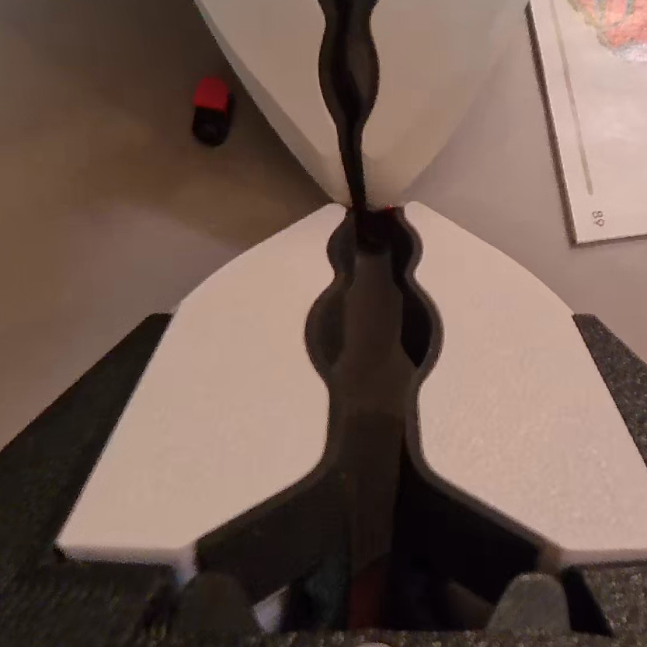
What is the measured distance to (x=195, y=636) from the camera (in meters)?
0.061

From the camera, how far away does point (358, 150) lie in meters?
0.117

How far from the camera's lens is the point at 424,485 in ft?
0.238

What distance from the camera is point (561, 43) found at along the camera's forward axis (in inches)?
5.63

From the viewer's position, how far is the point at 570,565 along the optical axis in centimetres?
6.4

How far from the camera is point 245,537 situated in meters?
0.070

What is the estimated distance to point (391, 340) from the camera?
0.468 ft

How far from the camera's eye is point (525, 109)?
14.4 centimetres
